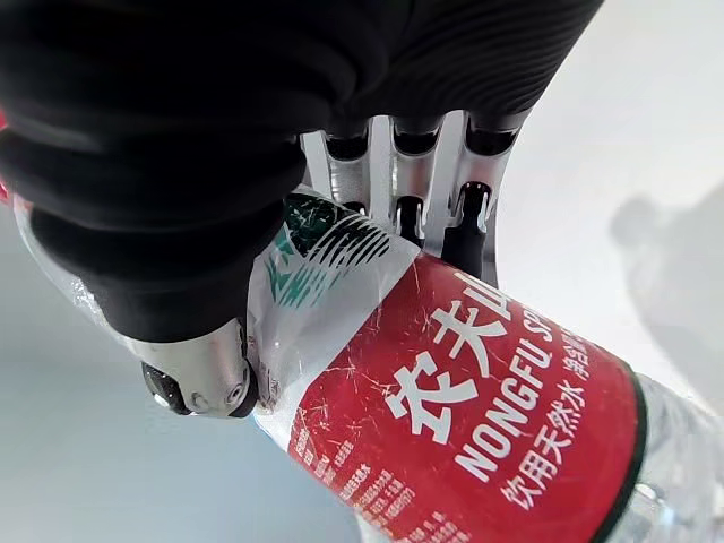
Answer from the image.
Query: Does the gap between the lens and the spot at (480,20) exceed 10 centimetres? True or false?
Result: false
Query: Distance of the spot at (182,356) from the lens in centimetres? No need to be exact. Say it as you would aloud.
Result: eight centimetres
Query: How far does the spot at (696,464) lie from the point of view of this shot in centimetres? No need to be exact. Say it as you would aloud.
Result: eight centimetres
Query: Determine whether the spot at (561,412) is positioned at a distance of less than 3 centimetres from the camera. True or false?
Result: false
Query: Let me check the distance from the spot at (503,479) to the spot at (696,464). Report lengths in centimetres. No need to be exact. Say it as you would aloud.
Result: five centimetres
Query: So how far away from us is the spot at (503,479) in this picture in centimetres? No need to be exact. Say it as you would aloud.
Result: eight centimetres
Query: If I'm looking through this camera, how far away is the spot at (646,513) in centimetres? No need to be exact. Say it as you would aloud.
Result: seven centimetres
